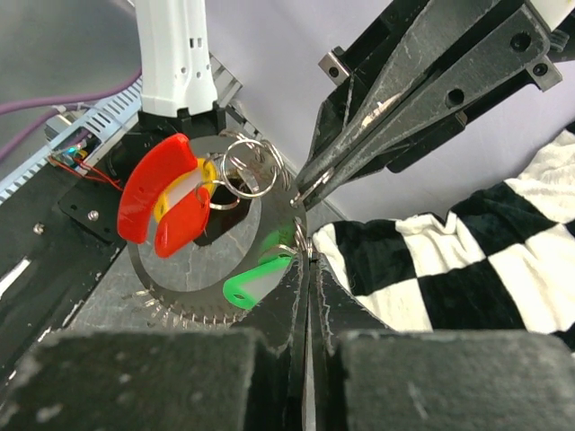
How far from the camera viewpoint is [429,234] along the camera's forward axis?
66.9 cm

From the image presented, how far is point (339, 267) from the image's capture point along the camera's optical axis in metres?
0.693

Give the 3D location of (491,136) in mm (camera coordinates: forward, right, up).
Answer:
(667, 365, 140)

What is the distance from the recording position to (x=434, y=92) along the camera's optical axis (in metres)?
0.162

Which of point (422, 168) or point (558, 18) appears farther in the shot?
point (422, 168)

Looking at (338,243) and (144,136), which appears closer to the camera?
(144,136)

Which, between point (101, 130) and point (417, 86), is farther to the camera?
point (101, 130)

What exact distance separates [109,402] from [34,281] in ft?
1.374

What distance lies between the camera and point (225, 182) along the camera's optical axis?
17.2cm

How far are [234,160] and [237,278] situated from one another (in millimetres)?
53

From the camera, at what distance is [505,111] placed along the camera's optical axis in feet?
2.072

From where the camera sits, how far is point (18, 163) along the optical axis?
1.359 ft

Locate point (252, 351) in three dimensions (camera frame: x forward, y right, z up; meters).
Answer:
(0.035, -0.003, -0.012)

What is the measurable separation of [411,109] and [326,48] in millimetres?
526

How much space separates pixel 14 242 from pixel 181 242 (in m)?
0.292

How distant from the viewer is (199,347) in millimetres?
34

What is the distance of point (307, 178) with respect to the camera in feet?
0.536
